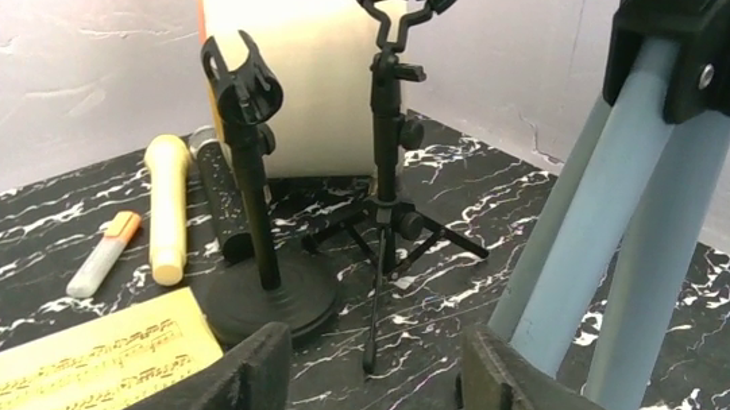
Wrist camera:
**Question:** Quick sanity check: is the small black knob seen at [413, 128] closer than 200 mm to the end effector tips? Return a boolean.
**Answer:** False

